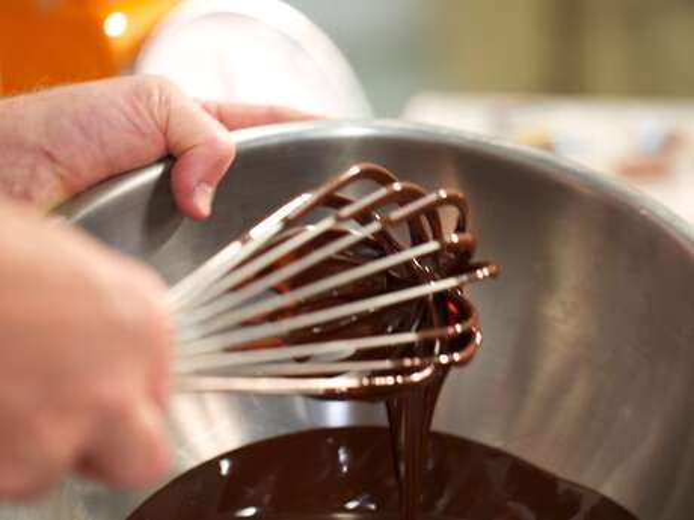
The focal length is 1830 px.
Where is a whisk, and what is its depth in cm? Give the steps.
Location: (335, 294)
Opposite edges: (178, 342), (474, 246)
Size in pixels = sqrt((474 - 178)**2 + (342 - 246)**2) = 311 px
Physical size ~ 13.0 cm
Depth = focal length * physical size / size in pixels = 1830 * 13.0 / 311 = 76.5 cm
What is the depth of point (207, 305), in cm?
72.1
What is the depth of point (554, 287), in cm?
86.2
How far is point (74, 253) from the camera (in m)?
0.550
